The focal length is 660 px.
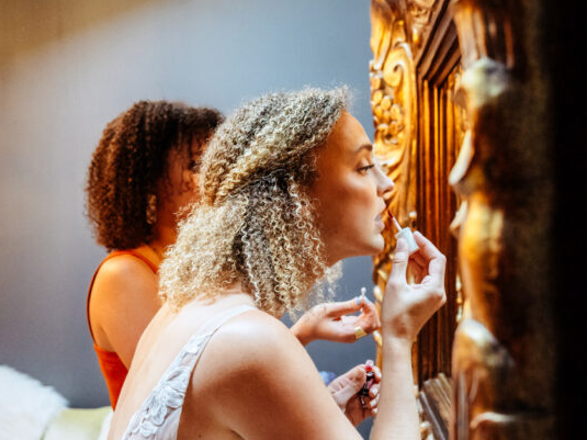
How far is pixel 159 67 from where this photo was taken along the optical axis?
2580 mm

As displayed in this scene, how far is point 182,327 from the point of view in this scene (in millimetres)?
873

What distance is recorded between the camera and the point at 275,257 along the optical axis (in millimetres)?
917

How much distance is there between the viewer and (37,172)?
2.75 metres

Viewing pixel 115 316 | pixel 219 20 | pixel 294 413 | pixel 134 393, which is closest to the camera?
pixel 294 413

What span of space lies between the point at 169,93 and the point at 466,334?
7.72 ft

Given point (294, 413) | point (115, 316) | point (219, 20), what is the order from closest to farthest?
point (294, 413) < point (115, 316) < point (219, 20)

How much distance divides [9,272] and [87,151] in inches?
23.2

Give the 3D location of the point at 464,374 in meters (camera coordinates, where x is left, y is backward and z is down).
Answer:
(-0.09, -0.36, 0.08)

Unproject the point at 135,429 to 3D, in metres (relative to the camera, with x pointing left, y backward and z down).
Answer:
(0.20, -0.86, 0.26)

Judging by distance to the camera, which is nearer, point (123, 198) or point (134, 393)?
point (134, 393)

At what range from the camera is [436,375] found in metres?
1.41

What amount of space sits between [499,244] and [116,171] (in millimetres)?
1435

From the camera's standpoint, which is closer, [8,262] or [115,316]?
[115,316]

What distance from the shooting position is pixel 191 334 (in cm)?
85

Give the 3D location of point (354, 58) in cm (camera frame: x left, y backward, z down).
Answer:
(-22, -231, -57)

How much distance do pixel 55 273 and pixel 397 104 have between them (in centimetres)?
180

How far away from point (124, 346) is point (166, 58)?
1.38 metres

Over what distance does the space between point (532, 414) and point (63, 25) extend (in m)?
2.73

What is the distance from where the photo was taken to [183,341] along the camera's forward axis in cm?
85

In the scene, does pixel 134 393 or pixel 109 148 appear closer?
pixel 134 393

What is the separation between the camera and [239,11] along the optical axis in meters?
2.45

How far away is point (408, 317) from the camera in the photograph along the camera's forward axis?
819 millimetres
